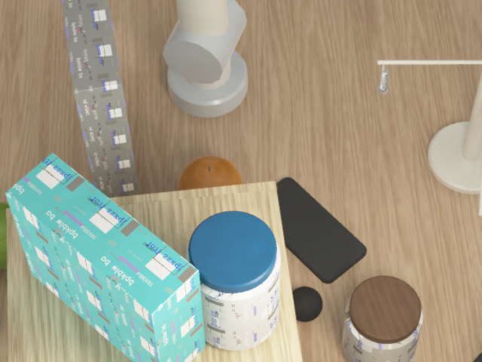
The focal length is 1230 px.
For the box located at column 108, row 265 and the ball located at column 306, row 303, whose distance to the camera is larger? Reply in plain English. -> Between the ball located at column 306, row 303 and the box located at column 108, row 265, the one that lies farther from the camera is the ball.
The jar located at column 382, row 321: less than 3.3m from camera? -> yes
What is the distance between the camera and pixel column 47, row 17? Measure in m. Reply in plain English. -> The scene depth at pixel column 47, row 17 is 1.8m.
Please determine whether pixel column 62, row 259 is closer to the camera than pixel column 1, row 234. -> yes
